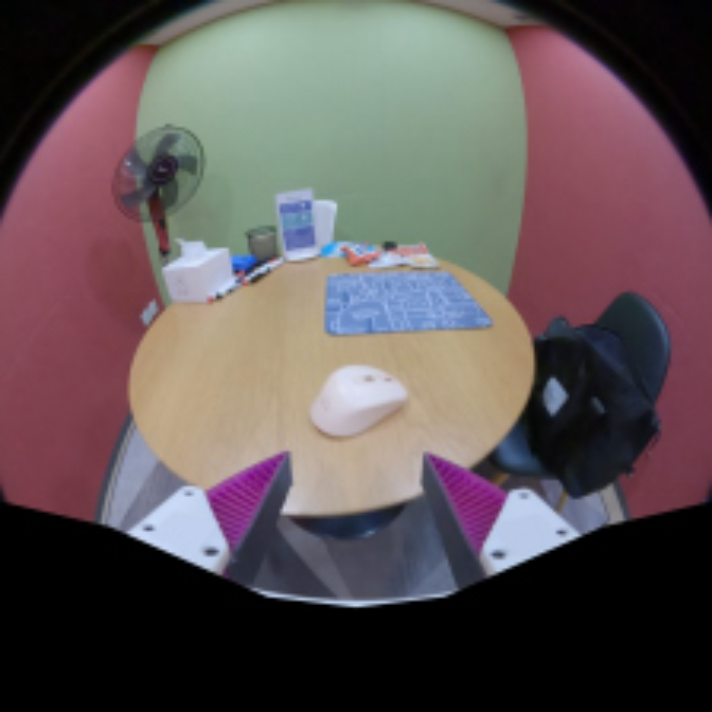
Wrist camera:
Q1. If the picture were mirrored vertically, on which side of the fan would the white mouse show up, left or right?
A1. right

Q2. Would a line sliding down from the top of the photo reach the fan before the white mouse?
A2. yes

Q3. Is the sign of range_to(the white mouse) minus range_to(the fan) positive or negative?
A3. negative

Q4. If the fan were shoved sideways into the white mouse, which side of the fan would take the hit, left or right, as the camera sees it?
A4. right

